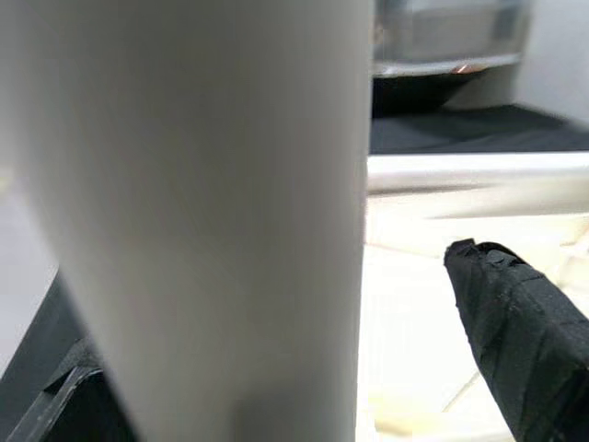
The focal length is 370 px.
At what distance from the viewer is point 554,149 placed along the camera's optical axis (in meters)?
0.577

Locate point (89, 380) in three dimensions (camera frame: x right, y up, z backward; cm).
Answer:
(-3.4, -2.7, -6.2)

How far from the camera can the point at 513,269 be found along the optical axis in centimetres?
7.9

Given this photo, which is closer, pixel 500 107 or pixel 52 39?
pixel 52 39

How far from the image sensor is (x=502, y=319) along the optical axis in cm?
7.4

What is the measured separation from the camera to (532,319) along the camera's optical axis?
0.219ft

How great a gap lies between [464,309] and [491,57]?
876mm

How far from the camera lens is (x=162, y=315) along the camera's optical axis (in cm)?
6.2

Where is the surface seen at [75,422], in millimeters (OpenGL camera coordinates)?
(-35, -33, -60)

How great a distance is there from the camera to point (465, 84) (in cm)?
83.0

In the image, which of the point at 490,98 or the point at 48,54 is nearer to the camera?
the point at 48,54

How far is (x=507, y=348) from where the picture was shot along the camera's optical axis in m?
0.072

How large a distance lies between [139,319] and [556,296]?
0.076 m

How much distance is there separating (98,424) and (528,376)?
0.248ft

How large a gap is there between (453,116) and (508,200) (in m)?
0.469

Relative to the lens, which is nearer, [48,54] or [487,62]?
[48,54]

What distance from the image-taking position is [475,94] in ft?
2.772

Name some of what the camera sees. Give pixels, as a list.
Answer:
- upright leg [183, 183]
